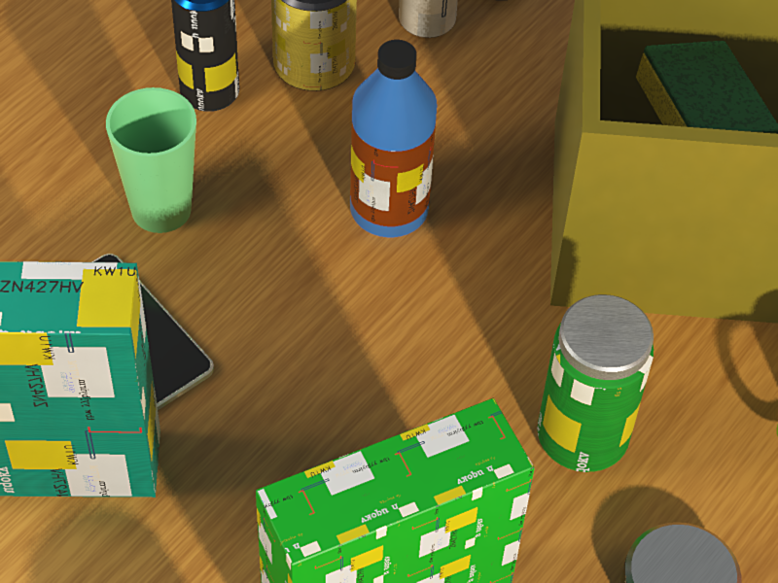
the jar at [595, 382] camera distance:
129cm
range to the sponge at [702, 88]:
142cm
the spot at pixel [697, 281] z distance from camera:
144cm
measured depth of the cup at [156, 174]:
143cm
the bottle at [392, 145] distance from viewpoint:
142cm
estimated depth of the spot at pixel [651, 447]:
141cm
distance from camera to the spot at pixel [728, 50]:
146cm
